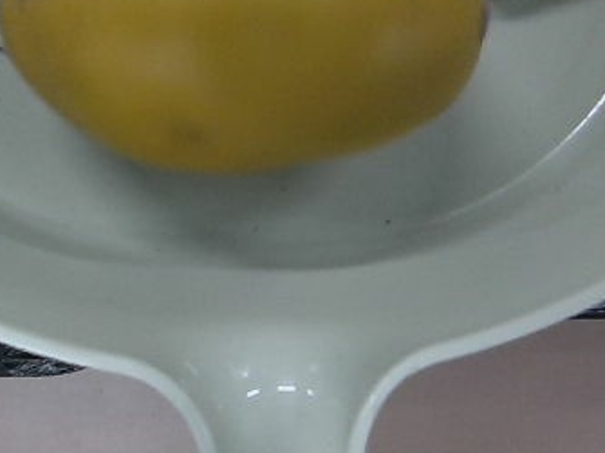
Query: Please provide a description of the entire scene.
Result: A smooth, rounded yellow object rests inside a pale, glossy pan-like container whose handle extends toward the bottom of the view. The container sits above a dull pinkish surface, with small areas of shiny black material visible at the left and right edges.
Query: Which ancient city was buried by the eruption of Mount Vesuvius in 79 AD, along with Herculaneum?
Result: The city of Pompeii was buried by that eruption.
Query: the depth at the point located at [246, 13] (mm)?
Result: 148 millimetres.
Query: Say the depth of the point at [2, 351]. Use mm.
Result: 392 millimetres.
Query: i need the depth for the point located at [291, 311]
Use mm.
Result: 168 millimetres.
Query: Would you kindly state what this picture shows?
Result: The picture shows a close view of a rounded yellow item lying in a pale, shiny vessel with a handle.
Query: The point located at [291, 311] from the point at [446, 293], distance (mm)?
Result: 31 millimetres.
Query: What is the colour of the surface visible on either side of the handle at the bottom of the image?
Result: Dull pink
